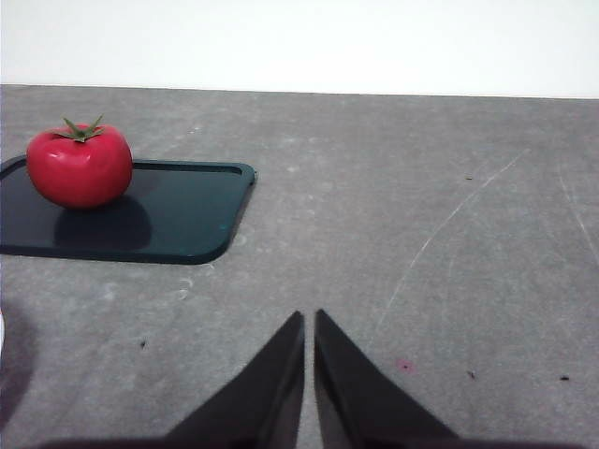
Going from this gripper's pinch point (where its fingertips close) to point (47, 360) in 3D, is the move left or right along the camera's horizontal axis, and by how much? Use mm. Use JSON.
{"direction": "left", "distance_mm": 155}

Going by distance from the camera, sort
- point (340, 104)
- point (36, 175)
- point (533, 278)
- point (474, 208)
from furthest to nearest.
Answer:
1. point (340, 104)
2. point (474, 208)
3. point (36, 175)
4. point (533, 278)

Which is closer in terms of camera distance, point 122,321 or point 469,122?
point 122,321

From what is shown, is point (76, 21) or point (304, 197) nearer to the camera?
point (304, 197)

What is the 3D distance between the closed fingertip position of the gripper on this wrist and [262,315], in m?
0.165

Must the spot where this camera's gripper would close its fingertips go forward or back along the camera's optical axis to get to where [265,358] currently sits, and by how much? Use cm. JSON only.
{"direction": "back", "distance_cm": 3.1}

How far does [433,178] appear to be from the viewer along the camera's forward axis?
17.59 inches

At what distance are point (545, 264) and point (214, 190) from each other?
29.5cm

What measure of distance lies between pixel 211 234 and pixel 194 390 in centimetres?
14.3

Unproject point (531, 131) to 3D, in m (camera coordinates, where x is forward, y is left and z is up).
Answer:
(0.555, -0.293, 0.120)

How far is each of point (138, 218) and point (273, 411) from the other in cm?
33.1

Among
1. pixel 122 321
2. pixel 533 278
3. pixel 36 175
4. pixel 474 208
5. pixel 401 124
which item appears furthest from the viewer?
pixel 401 124

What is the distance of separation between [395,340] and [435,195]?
0.643ft

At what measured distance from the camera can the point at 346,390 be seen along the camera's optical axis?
8.0 centimetres

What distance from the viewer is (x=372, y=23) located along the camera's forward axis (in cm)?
62.9

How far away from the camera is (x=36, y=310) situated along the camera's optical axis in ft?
0.933

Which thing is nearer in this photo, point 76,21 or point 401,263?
point 401,263

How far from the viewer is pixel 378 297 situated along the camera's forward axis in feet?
0.973

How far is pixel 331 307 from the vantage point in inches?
11.35

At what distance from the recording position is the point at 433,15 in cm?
61.9

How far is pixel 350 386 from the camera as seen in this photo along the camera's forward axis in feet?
0.265

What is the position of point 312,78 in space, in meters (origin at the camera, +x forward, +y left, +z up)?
(0.676, -0.008, 0.233)

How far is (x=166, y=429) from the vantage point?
21.6 cm

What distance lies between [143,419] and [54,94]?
62.6 centimetres

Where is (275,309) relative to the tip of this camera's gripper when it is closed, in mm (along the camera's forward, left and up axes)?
(164, 22, -29)

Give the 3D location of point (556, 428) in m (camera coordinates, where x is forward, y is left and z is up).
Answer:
(0.217, -0.128, -0.106)

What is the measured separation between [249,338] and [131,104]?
49.8 cm
